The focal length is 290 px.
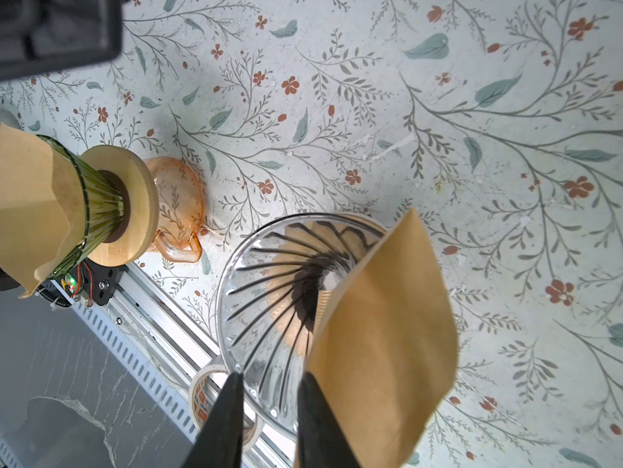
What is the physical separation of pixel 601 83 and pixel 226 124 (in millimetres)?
305

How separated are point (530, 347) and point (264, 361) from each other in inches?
8.89

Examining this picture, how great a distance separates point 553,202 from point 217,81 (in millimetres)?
318

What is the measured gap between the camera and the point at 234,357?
154mm

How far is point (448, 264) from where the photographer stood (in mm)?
269

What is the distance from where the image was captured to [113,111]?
0.329m

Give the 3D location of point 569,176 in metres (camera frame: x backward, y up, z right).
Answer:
(-0.244, 0.041, 0.190)

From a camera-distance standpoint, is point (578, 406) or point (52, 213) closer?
point (52, 213)

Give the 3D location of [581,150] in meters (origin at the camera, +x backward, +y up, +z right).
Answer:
(-0.241, 0.059, 0.196)

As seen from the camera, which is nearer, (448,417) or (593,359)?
(593,359)

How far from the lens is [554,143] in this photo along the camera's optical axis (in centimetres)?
24.3

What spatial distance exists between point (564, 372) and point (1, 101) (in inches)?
29.48

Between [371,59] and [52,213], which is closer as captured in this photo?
[52,213]

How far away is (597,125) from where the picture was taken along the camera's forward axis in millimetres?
237

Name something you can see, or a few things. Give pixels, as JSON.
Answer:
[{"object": "brown paper coffee filter", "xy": [386, 330]}, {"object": "orange glass server", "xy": [180, 199]}, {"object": "clear glass dripper", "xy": [265, 286]}]

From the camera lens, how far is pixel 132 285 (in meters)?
0.354

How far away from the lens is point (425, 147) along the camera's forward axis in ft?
0.857

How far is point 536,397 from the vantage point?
26.7 cm
